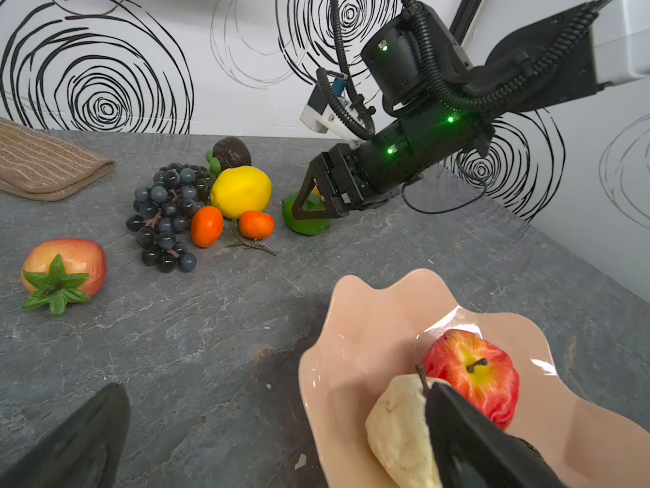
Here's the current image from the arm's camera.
Would a straight-line move of 20 centimeters from the gripper's fingertips be too short to reach the fruit bowl located at 383,326?
(1) No (2) Yes
2
which side of the image does the red apple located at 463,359 need to move toward to line up with the gripper?
(1) left (2) right
1
